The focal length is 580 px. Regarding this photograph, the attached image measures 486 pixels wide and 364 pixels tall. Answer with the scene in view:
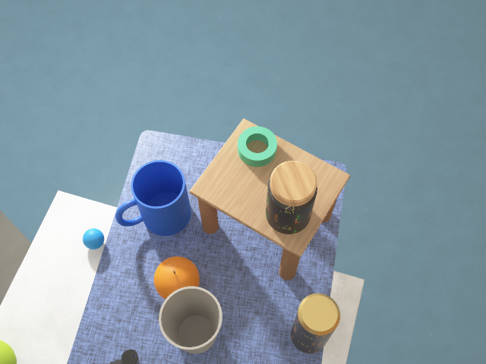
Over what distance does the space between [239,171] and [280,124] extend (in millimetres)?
1052

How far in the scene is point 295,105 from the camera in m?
1.868

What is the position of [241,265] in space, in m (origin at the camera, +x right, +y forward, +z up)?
(-0.002, 0.885, -0.129)

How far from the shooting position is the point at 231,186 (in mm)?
794

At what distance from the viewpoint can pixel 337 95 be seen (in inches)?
74.20

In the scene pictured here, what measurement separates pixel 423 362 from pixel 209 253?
0.885 m

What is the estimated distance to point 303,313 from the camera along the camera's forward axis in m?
0.717

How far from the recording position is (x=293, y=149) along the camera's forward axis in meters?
0.820

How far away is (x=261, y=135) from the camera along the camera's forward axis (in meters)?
0.813

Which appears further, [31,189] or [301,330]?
[31,189]

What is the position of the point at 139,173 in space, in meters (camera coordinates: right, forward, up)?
(-0.152, 0.843, 0.013)

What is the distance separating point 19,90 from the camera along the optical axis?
1896 millimetres

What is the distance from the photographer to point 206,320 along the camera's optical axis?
84.3 centimetres

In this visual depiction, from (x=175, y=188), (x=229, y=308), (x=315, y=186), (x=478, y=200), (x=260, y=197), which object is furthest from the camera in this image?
(x=478, y=200)

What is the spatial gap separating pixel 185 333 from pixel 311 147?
3.478 feet

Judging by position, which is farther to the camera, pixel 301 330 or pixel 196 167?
pixel 196 167

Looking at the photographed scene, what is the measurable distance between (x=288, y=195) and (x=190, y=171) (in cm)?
31.8

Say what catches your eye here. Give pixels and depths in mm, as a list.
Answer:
- mug (159, 191): 929 mm
- cup (190, 319): 844 mm
